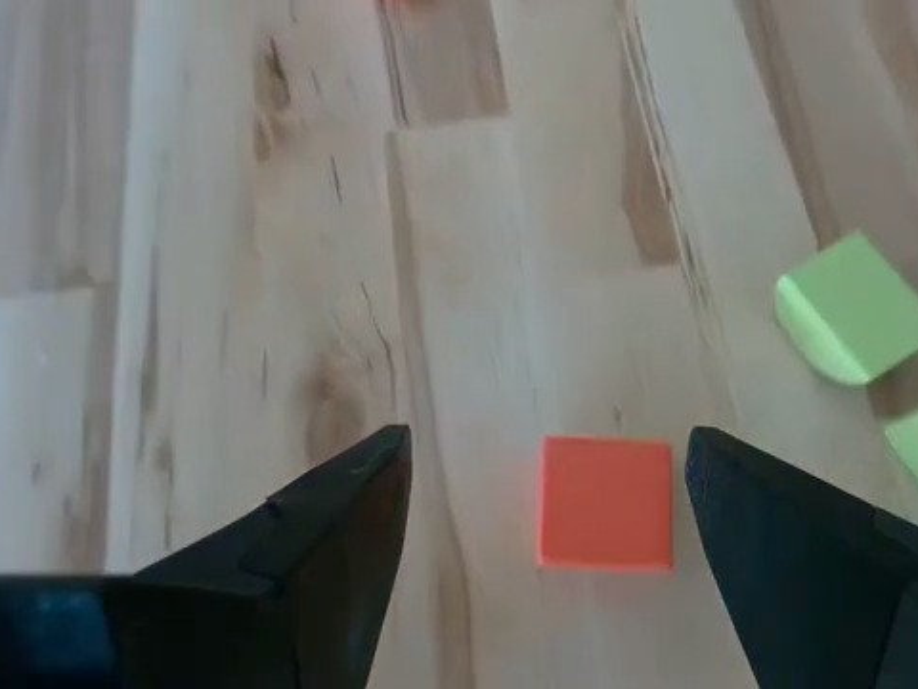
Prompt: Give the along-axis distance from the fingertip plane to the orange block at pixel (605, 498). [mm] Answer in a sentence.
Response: Measured along the approach axis, the fingertips are short of the orange block at pixel (605, 498) by 24 mm.

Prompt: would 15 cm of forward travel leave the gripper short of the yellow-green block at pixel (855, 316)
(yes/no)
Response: No.

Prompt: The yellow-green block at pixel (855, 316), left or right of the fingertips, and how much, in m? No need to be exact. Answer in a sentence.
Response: Relative to the jaws, the side-to-side position of the yellow-green block at pixel (855, 316) is 0.08 m right.

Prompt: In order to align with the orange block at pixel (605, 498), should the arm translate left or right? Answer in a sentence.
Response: The orange block at pixel (605, 498) lies to the gripper's right.

